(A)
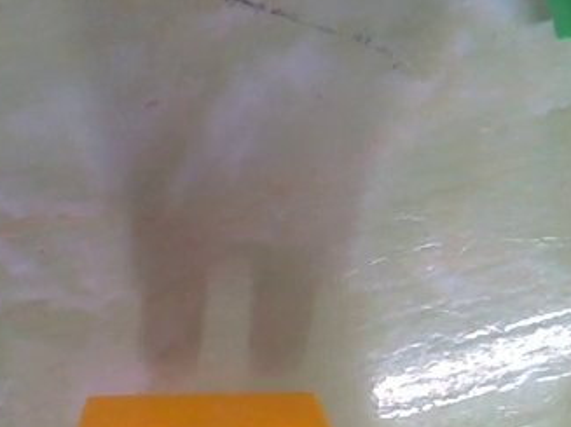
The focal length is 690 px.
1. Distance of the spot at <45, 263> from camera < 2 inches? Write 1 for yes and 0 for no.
0
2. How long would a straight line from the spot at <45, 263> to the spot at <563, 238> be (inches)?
3.0
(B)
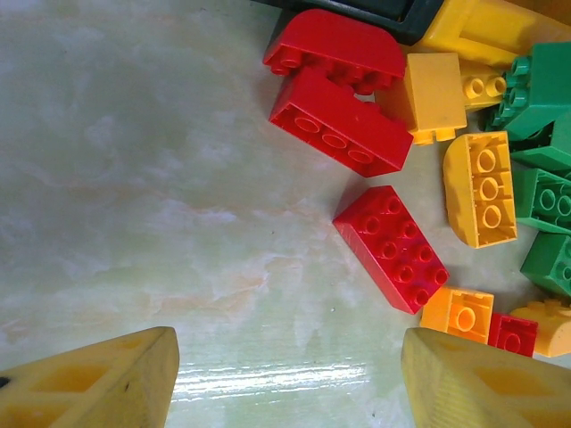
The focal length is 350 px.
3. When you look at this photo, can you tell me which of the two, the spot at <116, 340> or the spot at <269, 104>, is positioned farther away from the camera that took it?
spot at <269, 104>
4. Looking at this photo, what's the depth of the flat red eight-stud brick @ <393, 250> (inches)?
7.0
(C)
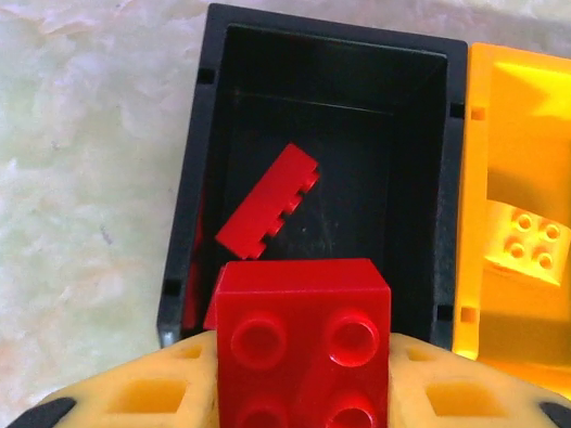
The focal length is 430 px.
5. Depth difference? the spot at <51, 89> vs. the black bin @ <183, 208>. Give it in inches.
3.1
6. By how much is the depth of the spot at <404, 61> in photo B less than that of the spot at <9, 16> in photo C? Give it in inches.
3.5
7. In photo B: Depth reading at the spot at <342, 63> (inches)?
6.3
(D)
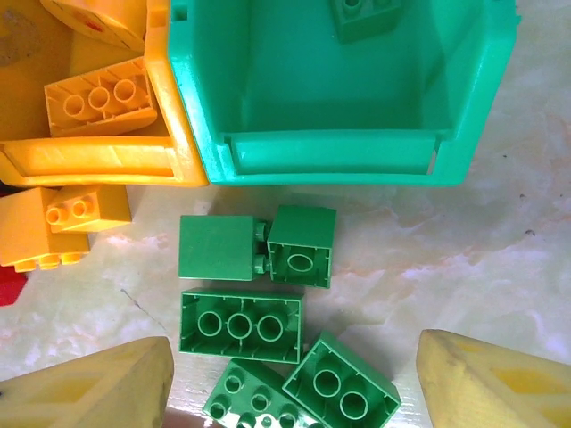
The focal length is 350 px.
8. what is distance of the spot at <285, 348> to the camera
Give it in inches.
7.0
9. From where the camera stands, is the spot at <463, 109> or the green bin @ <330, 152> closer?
spot at <463, 109>
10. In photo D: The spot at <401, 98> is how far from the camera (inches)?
7.5
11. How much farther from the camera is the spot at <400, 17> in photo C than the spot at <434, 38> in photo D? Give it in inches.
4.2
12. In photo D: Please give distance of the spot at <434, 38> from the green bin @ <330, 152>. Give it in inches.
3.1
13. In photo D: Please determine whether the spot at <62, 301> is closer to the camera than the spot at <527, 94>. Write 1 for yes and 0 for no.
0
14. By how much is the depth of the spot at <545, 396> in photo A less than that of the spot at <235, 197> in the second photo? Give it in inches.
2.4
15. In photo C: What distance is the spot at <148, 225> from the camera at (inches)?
9.9
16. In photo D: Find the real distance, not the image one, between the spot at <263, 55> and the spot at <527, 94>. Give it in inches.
5.8
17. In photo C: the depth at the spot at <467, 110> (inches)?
7.4
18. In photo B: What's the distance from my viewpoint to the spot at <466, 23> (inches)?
6.7
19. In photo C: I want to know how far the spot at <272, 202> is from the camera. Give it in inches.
8.8
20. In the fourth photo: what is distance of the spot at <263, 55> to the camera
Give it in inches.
8.1
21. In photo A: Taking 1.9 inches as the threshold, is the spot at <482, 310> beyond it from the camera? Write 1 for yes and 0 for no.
1
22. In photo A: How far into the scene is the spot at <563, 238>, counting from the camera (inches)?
4.3
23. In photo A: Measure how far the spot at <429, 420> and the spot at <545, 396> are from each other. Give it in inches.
0.7
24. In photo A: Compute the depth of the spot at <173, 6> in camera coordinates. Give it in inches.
3.7
